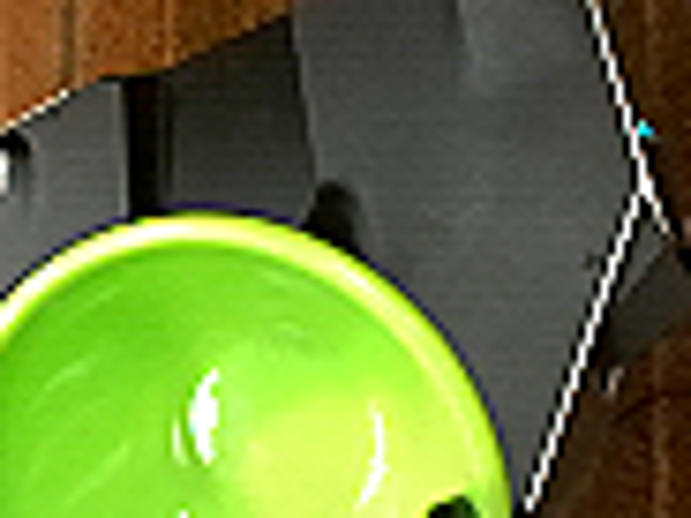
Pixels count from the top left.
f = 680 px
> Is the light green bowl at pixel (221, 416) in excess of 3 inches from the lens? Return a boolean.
true
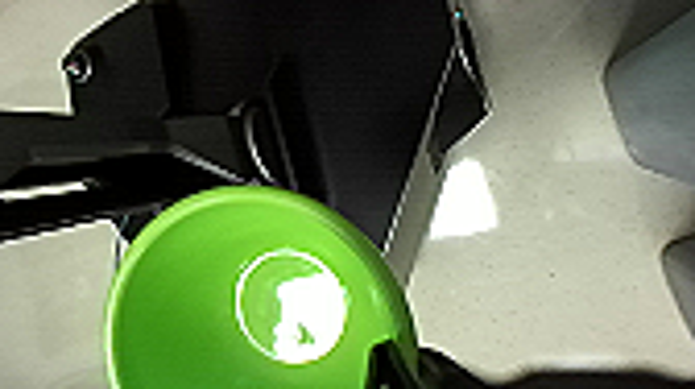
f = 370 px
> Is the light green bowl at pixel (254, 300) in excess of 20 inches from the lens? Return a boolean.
false
